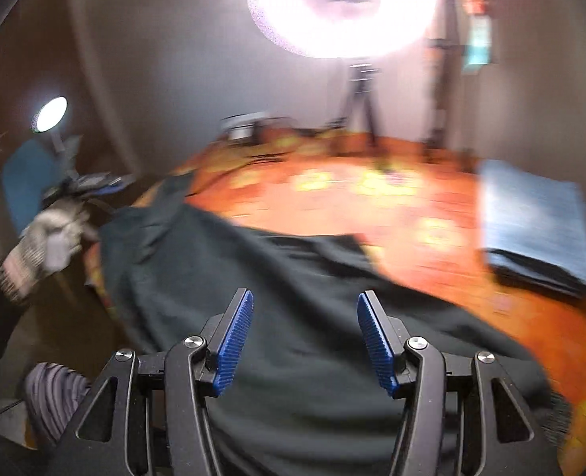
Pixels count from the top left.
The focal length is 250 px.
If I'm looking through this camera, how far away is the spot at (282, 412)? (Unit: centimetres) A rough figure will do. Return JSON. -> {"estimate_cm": 20}
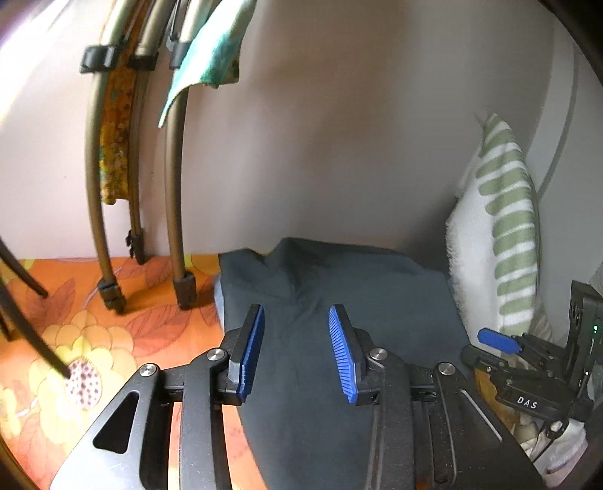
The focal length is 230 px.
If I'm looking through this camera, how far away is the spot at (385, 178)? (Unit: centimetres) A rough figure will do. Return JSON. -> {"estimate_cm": 35}
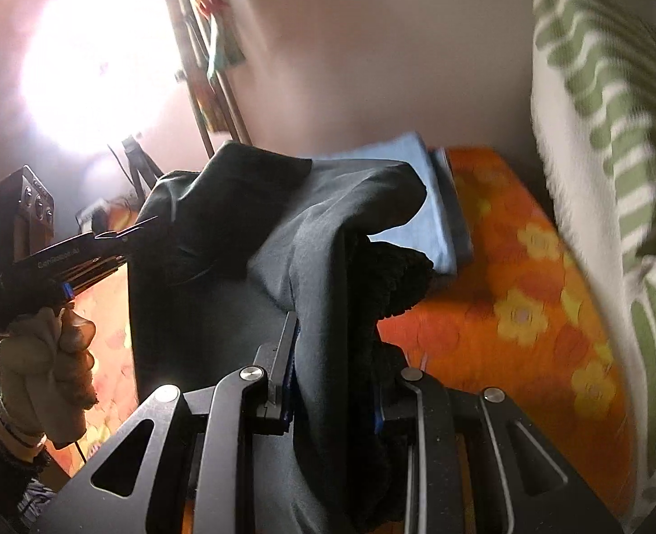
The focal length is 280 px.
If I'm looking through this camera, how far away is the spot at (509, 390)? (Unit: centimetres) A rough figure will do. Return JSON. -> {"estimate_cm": 19}
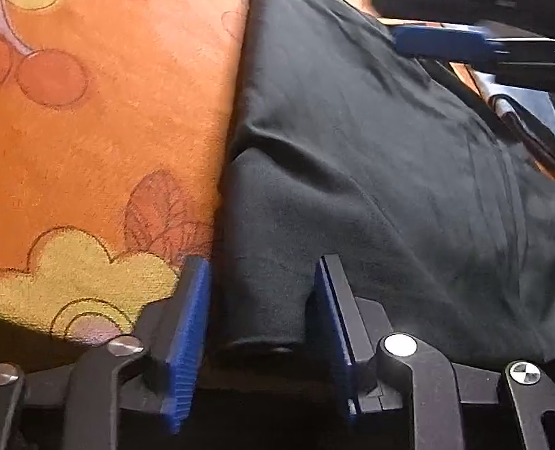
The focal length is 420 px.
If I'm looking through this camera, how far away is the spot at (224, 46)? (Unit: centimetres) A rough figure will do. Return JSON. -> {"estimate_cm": 19}
